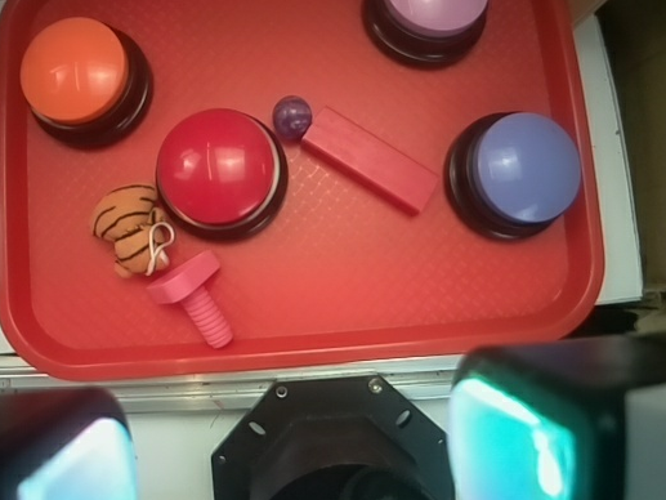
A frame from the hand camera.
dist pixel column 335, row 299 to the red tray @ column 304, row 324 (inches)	1.0
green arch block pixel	Not in this picture.
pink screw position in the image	column 200, row 294
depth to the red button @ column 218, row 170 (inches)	9.8
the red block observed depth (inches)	11.1
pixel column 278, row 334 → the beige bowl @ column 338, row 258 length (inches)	Not visible.
